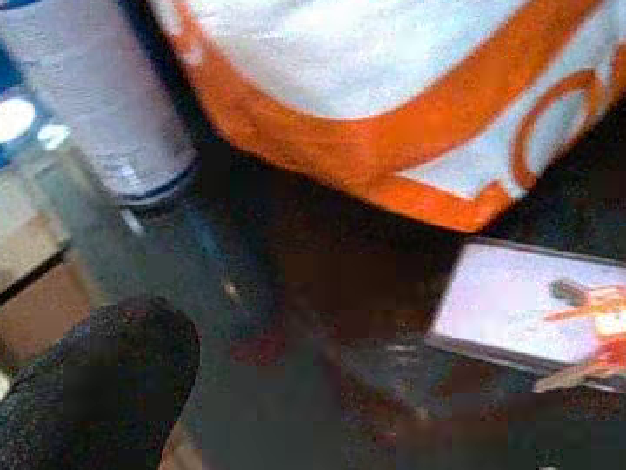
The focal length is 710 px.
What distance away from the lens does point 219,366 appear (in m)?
0.338

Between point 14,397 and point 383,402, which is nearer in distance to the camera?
point 14,397

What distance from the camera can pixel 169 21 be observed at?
301 mm

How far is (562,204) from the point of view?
33.9 cm

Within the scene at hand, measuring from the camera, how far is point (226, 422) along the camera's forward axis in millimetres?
319

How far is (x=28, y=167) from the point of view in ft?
1.550

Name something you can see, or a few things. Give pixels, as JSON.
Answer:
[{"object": "small clear plastic bag", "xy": [524, 302]}]

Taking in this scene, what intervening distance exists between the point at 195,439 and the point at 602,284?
19.3cm

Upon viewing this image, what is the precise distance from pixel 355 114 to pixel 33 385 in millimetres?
229

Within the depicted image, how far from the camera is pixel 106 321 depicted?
0.086 m

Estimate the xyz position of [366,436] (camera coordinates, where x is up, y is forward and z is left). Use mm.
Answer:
(-86, 295, -23)

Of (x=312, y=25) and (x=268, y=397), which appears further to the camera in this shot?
(x=268, y=397)

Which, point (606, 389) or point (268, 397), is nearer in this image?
point (606, 389)

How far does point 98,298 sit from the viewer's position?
393 millimetres

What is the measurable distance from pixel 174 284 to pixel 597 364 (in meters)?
0.216

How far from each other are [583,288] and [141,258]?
23.4cm

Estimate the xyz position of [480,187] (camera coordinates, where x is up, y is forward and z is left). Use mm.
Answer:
(21, 320, -77)

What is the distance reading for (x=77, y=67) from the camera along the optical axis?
1.132 ft
